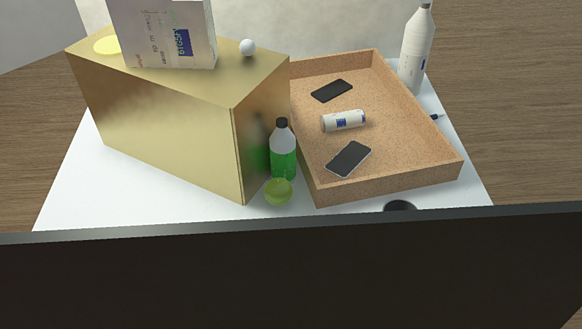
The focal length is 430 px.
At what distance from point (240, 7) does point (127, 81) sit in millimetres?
586

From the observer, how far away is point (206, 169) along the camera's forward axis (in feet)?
3.591

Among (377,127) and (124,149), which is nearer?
(124,149)

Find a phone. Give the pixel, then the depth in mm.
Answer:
[348, 160], 1220 mm

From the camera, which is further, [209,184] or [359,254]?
[209,184]

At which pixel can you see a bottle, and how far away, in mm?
(283, 151), 1076 mm

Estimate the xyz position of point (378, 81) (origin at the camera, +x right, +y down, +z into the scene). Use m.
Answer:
(0.307, -0.293, 1.514)

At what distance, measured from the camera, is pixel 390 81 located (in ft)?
4.718

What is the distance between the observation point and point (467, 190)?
114.7cm

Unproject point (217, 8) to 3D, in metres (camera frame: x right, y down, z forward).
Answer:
(-0.246, -0.525, 1.449)

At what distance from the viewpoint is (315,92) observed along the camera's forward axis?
4.779 feet

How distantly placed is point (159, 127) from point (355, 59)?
0.776 metres

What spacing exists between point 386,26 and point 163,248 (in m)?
1.225

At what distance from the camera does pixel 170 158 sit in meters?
1.149

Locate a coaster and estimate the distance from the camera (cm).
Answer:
(108, 46), 108.1 cm

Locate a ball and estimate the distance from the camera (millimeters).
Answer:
(247, 47), 1017 millimeters

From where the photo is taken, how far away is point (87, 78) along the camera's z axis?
1.102 m

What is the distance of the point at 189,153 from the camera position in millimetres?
1088

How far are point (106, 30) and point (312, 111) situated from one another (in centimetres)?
64.2

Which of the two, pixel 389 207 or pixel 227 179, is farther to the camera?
pixel 227 179

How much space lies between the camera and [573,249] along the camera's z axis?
675 mm
